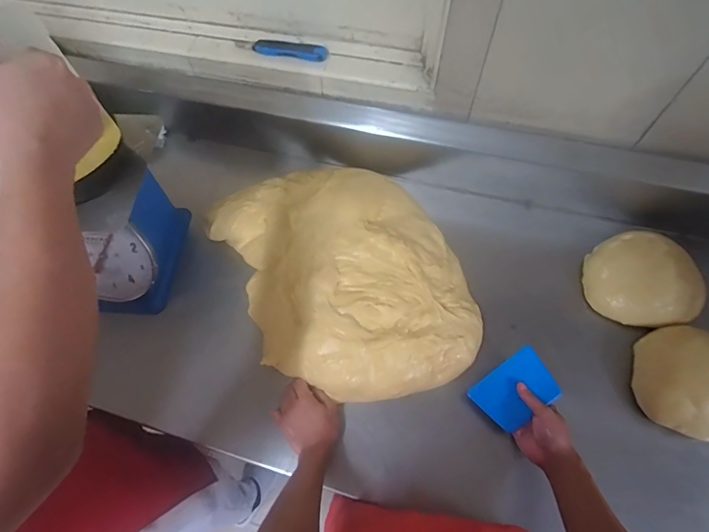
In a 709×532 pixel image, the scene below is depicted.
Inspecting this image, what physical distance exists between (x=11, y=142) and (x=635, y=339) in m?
0.92

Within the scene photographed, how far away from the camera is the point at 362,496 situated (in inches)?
24.89

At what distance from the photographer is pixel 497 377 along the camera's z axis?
659mm

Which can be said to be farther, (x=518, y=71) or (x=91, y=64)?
(x=91, y=64)

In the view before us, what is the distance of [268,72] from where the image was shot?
0.82 m

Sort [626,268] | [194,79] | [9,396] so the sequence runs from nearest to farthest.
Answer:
[9,396], [626,268], [194,79]

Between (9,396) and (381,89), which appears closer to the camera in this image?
(9,396)

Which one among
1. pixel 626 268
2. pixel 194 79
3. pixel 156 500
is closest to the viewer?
pixel 156 500

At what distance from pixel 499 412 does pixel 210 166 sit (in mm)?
867

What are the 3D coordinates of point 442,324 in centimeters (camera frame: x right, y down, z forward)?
(14.8, 10.0, 68.5)

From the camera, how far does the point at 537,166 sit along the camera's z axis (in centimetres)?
81.0

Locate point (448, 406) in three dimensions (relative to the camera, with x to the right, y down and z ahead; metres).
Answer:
(0.158, 0.239, 0.685)

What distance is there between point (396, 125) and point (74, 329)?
0.67 m

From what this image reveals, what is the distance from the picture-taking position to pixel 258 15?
78.6 centimetres

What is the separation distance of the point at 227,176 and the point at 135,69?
303 mm

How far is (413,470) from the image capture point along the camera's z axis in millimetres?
643

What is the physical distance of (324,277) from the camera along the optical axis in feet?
2.37

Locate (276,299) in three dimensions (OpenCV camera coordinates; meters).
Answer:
(-0.143, 0.060, 0.710)

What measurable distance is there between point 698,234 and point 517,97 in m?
0.45

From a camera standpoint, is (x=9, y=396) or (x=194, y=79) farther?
(x=194, y=79)

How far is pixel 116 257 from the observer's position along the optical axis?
72.5 cm

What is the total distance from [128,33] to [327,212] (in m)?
0.61

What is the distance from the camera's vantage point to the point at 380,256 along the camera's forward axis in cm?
72.7
